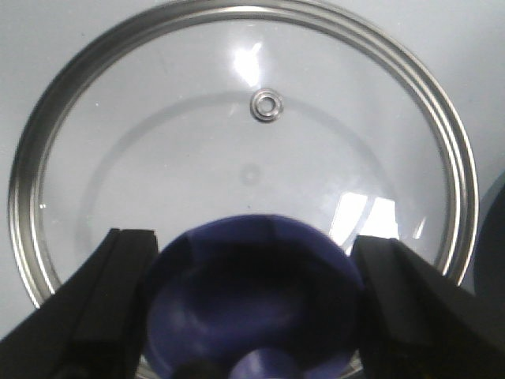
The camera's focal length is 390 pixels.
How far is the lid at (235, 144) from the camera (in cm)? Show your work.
Real span ≈ 20.9 cm
Endpoints: (16, 157), (464, 132)
Span in pixels = √((464 − 16)² + (157 − 132)²) = 449 px
Distance = focal length × real span ÷ span in pixels = 390 × 20.9 ÷ 449 = 18.2 cm
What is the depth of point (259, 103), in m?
0.183
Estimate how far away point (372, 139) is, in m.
0.189
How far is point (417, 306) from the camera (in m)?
0.084
